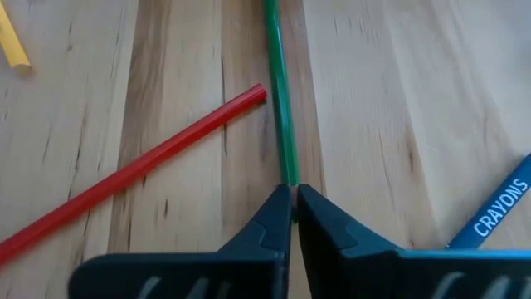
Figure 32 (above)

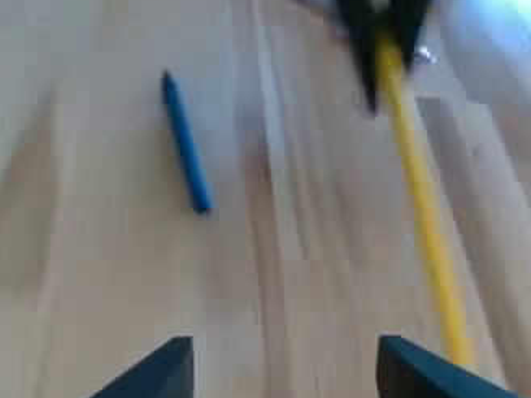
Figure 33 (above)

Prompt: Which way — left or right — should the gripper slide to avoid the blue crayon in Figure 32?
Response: left

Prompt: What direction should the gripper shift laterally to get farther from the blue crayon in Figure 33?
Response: right

